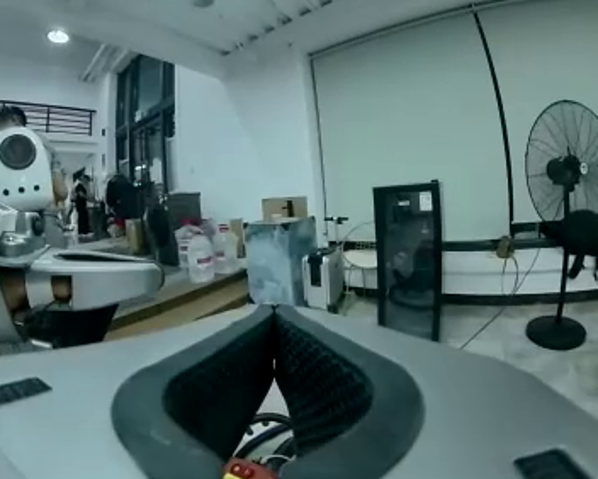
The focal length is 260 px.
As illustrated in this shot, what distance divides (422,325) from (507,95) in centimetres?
204.9

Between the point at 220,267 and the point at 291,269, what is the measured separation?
994mm

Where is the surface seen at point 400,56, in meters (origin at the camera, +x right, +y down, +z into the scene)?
(1.068, -1.773, 2.059)

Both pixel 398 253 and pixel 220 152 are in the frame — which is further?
pixel 220 152

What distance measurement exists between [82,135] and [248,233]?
688.9 cm

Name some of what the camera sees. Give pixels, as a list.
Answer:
- standing fan [571, 170]

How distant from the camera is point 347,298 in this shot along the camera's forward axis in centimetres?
251.1

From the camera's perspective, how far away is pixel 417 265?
1.510 meters

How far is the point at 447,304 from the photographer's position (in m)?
2.168

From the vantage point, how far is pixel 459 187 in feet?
7.014

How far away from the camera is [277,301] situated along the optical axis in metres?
2.424

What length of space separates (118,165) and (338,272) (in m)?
6.604

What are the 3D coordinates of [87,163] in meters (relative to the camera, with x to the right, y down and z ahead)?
(-6.016, -1.879, 5.635)

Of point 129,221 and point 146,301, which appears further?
point 129,221

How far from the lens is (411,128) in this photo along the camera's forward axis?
2.213 meters

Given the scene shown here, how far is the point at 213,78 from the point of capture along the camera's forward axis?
2988mm

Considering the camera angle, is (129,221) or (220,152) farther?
(129,221)

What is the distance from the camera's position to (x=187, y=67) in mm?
2372
